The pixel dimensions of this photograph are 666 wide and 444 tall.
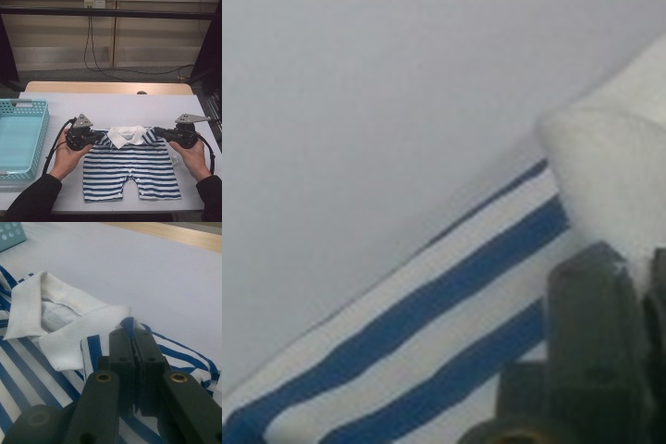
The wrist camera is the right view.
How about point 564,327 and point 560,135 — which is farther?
point 560,135

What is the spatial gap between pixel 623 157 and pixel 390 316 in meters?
0.08

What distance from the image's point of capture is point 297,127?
9.27 inches

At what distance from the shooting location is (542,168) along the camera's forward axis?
221 millimetres

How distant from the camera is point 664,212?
0.442ft

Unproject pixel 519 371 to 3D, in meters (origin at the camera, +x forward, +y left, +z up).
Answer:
(0.090, -0.009, -0.017)

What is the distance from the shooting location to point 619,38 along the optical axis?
26.1 cm

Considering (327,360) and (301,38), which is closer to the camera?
(327,360)

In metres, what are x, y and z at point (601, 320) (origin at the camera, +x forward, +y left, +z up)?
(0.090, -0.018, -0.011)

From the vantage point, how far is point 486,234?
0.671 feet

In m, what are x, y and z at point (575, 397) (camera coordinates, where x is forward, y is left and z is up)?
(0.077, -0.013, -0.017)

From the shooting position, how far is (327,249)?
20.6 cm

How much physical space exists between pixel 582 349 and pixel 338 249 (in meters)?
0.13

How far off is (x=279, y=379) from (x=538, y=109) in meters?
0.11

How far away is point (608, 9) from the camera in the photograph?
271 millimetres

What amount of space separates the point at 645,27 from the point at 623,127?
5.46 inches

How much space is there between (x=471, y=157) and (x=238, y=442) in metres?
0.10

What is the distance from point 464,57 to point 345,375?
0.12 meters

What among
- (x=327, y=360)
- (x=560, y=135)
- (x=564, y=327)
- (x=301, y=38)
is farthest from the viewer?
(x=301, y=38)

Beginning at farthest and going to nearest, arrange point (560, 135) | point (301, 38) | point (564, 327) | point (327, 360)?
point (301, 38) → point (327, 360) → point (560, 135) → point (564, 327)

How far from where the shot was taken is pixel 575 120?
140 mm

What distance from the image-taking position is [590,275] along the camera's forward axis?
10.5cm
